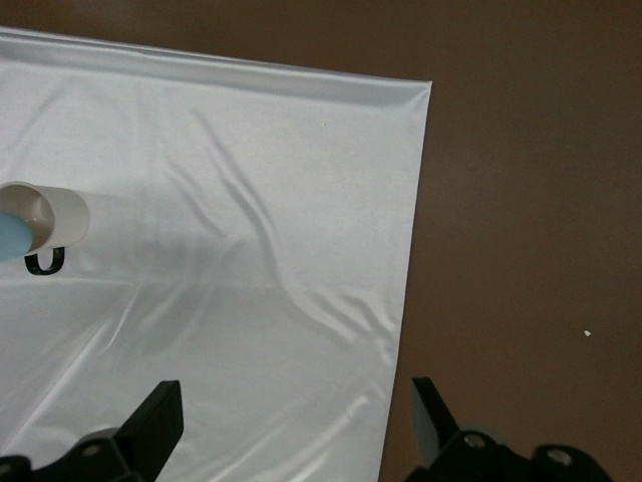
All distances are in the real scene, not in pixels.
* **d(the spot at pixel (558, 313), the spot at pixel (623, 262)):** 129 millimeters
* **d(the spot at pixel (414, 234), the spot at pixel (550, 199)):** 218 millimeters
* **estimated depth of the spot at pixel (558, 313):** 611 millimeters
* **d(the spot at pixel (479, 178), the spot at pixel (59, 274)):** 658 millimeters
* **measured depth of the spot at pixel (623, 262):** 606 millimeters
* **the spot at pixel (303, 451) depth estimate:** 620 millimeters
